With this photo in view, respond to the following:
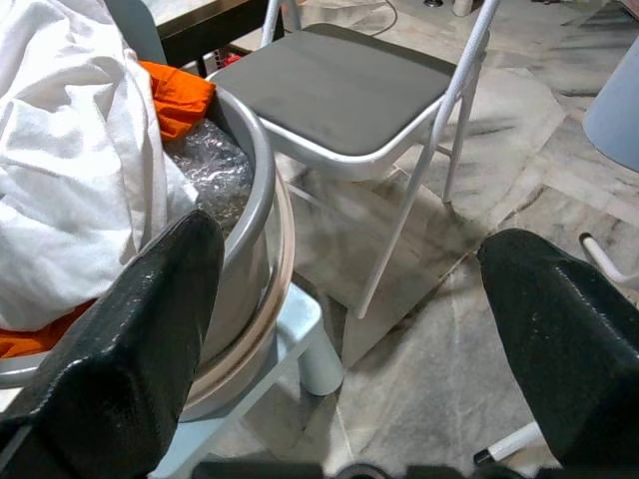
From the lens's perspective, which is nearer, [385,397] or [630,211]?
[385,397]

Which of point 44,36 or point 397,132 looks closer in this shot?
point 44,36

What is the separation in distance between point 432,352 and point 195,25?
33.48 inches

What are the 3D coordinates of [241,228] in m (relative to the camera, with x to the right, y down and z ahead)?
(-0.057, -0.008, 0.291)

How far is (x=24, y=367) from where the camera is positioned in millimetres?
221

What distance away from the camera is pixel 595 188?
1059mm

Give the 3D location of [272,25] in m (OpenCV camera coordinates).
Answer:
(-0.100, -0.449, 0.835)

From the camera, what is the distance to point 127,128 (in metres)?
0.322

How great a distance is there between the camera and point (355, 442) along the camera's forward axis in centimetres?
74.7

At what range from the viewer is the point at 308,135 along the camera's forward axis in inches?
24.03

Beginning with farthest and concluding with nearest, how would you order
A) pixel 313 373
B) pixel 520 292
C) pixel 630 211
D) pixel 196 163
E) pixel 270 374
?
pixel 630 211, pixel 313 373, pixel 270 374, pixel 196 163, pixel 520 292

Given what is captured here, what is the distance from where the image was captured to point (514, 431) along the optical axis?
743 mm

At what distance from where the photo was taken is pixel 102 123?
311 mm

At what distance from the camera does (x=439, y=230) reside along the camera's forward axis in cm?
100.9

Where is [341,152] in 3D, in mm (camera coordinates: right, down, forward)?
(33, -127, 588)

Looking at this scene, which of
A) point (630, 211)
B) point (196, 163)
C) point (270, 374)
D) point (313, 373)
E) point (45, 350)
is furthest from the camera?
point (630, 211)

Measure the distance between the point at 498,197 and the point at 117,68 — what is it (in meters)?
0.977

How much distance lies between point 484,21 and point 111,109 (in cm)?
54.9

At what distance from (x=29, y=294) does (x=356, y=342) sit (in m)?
0.676

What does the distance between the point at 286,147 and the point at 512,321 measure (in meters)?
0.576

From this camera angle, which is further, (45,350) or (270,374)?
(270,374)

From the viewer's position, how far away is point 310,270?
963 mm

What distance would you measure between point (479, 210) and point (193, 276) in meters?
1.057
